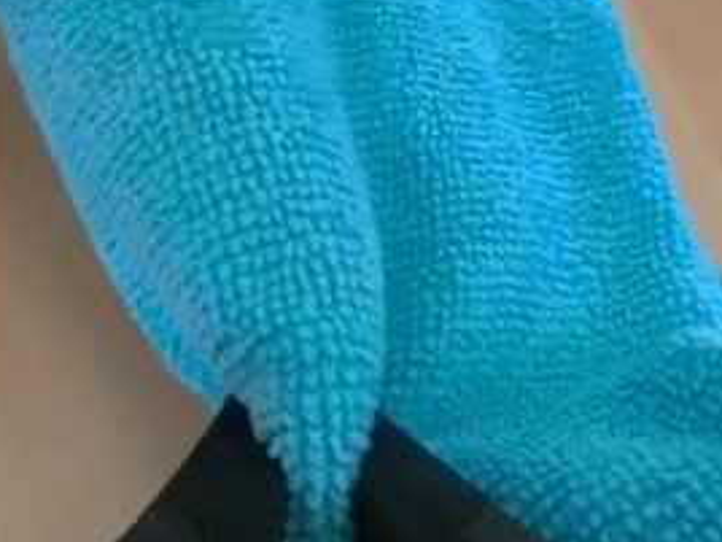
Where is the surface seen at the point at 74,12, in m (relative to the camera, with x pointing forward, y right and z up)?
(0.107, -0.036, 0.033)

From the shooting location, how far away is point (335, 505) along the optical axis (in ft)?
0.26

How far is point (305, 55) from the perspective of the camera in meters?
0.11

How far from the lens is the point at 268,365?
89 millimetres

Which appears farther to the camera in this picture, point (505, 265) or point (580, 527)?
point (505, 265)

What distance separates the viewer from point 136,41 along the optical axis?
0.10m

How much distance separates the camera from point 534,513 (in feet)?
0.34

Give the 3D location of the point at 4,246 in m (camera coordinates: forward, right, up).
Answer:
(0.128, -0.055, 0.004)

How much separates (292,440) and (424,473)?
0.01m

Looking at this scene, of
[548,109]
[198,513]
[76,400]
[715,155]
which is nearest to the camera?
[198,513]

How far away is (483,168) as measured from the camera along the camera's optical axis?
132 mm

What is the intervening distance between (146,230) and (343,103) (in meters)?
0.04

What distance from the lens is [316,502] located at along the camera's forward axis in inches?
3.09

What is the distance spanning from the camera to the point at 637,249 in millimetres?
138

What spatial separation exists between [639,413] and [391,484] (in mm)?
55

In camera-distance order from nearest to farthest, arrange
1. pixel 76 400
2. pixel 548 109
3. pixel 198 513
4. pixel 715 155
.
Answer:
pixel 198 513
pixel 76 400
pixel 548 109
pixel 715 155

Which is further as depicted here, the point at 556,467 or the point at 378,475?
the point at 556,467

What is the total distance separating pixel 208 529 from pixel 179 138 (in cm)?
5.0

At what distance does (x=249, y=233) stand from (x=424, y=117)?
1.78 inches

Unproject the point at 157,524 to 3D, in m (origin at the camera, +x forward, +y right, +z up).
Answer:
(0.066, -0.016, -0.020)

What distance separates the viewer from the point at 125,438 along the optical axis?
0.12m

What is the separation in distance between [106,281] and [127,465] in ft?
0.09

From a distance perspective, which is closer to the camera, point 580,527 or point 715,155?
point 580,527
